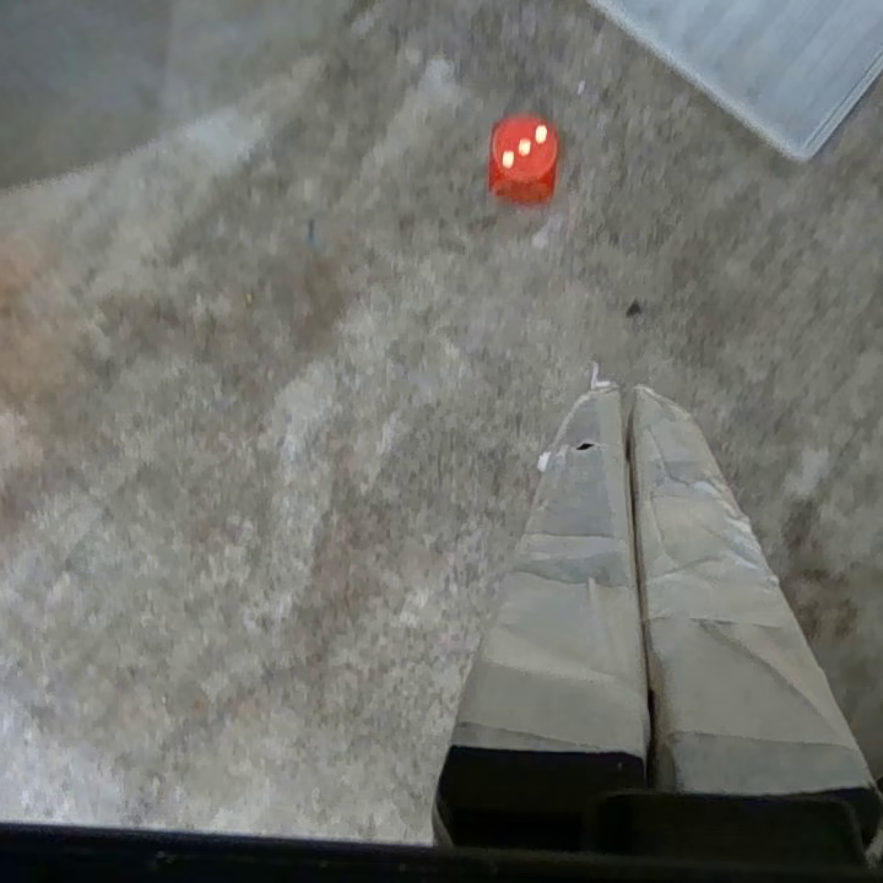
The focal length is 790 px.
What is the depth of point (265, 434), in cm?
58.5
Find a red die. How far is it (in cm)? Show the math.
Location: (523, 157)
Edge pixels: (521, 204), (526, 114)
Apparent span = √((526 − 521)² + (204 − 114)²) = 90 px
Actual span ≈ 6.1 cm
Depth = focal length × actual span / apparent span = 790 × 6.1 / 90 = 53.5 cm
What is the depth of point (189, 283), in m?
0.590
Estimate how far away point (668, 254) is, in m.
0.606
